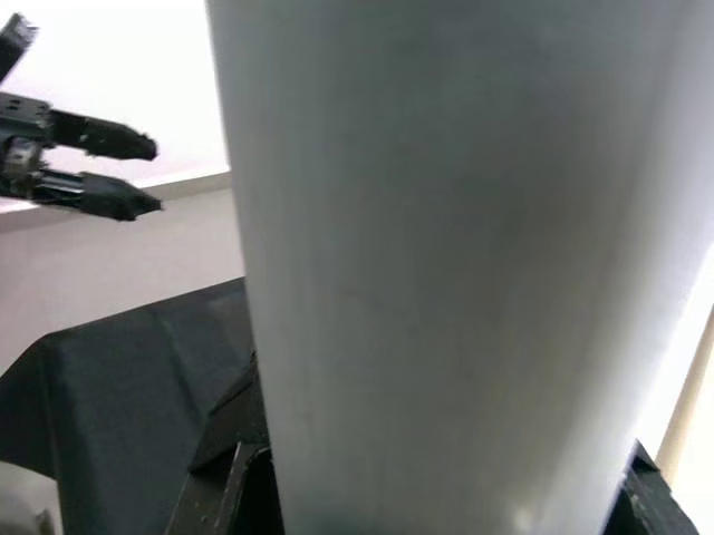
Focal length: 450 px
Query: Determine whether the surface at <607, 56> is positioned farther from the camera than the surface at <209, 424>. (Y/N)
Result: N
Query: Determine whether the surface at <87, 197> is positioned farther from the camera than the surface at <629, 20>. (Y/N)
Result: Y
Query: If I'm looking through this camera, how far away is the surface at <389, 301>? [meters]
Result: 0.048 m
